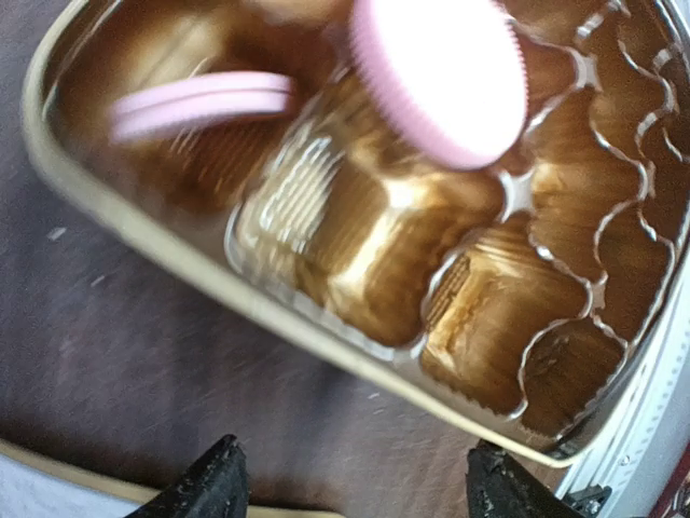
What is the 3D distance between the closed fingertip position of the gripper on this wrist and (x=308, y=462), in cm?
4.8

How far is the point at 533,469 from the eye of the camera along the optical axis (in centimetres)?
17.8

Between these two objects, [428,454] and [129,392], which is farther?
[428,454]

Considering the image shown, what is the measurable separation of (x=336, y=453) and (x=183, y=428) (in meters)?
0.06

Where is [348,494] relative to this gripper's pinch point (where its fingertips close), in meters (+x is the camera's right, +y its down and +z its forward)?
(-0.003, 0.046, 0.046)

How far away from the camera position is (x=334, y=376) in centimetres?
12.7

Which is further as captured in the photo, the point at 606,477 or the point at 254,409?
the point at 606,477

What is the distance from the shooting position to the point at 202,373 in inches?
4.43

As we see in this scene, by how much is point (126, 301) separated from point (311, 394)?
0.234 feet

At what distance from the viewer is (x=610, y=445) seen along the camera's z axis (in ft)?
0.67

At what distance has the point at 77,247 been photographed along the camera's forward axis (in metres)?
0.09

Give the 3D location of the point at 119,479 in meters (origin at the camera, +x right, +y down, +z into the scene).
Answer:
(-0.094, 0.084, 0.108)

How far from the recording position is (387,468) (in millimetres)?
143

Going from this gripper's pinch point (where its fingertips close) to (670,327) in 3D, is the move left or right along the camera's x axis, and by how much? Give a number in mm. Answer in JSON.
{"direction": "right", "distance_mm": 237}

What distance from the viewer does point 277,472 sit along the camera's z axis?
12.7 cm

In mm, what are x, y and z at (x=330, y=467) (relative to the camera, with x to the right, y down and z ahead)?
(-10, 81, 134)

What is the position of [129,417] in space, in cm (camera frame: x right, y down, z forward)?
(-8.1, 5.3, 10.7)

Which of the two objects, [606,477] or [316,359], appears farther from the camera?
[606,477]

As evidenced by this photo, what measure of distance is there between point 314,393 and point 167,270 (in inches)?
2.61

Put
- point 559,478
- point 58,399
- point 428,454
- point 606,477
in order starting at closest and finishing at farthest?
point 58,399, point 428,454, point 559,478, point 606,477

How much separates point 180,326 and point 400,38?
0.10 meters

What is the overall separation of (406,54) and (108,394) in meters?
0.14

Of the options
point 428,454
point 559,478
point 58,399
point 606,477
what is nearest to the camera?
point 58,399

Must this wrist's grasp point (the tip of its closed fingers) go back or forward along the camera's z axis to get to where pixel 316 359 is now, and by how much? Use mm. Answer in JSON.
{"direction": "forward", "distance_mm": 30}

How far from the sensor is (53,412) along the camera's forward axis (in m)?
0.10

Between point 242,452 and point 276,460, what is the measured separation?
0.04 meters

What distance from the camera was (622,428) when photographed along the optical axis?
0.20 m
